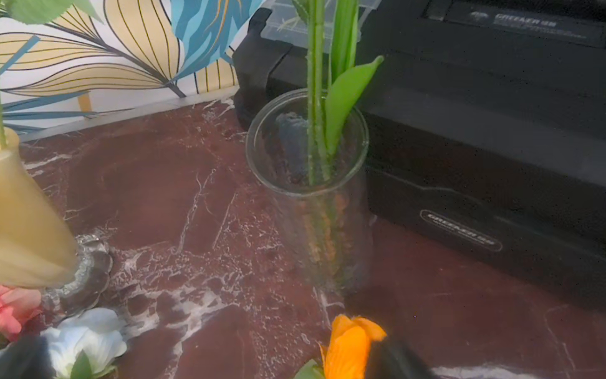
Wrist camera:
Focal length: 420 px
<question>Depth of the surface at (411,141) from the viewer?</question>
<answer>About 32.5cm.</answer>
<question>What margin of depth does the surface at (106,210) have over the surface at (516,369)?</question>
<answer>About 10.9cm.</answer>
<question>Work out whether the surface at (51,159) or the surface at (416,287) is the more distant one.</question>
<answer>The surface at (51,159).</answer>
<question>Is the surface at (118,188) in excess of 100cm from the lens? (yes/no)</question>
<answer>No.</answer>
<question>the depth at the surface at (361,24)?</question>
<answer>About 34.4cm.</answer>
